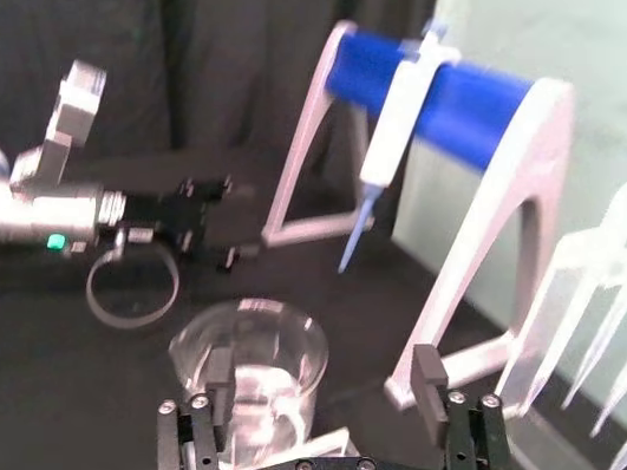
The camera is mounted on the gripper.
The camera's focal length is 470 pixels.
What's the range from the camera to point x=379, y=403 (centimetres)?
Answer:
Approximately 42.4 cm.
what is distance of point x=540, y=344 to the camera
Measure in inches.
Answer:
About 14.0 in from the camera.
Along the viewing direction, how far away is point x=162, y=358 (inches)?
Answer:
Its depth is about 16.8 in.
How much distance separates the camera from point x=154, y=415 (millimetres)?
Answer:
Roughly 377 mm from the viewpoint.
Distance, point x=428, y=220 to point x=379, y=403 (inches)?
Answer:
That's roughly 24.7 in.
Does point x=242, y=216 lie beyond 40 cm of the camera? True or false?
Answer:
True
